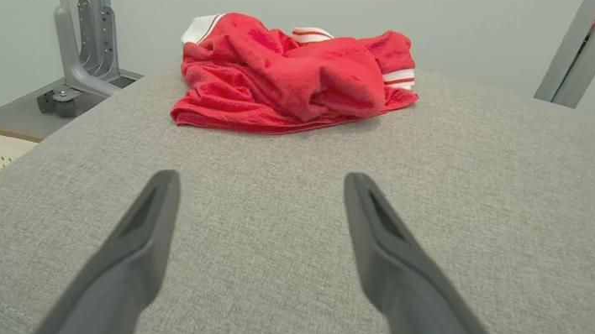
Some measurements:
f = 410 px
What depth does the camera see the point at (522,90) at? Report lengths in cm.
82.0 cm
Estimate the camera's range to the point at (576,60). Report lengths in cm.
77.4 cm
Work out how far the point at (85,224) is from the camera's viewpoint. Report lengths in cm.
24.7 cm
In three-dimensional space, how far apart are the point at (432,333) and the point at (85,224)? Report lengths in cm.
23.7 cm
Length of the straight line joining the point at (192,147) and the point at (522,90)? Report lengths in cm.
72.3 cm
How far does the point at (141,55) lie from the point of view of this shot? Report lengths in cm.
100.8 cm
The point at (364,164) closer than 47 cm to the lens? Reply YES or NO.
YES
the depth at the point at (432,333)? Report lengths in cm.
6.9 cm
